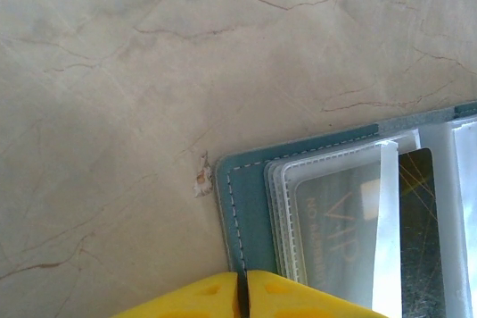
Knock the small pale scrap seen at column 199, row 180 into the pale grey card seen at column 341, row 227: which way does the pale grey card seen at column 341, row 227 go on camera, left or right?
right
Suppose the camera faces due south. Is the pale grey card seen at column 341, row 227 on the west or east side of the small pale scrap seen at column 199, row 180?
west
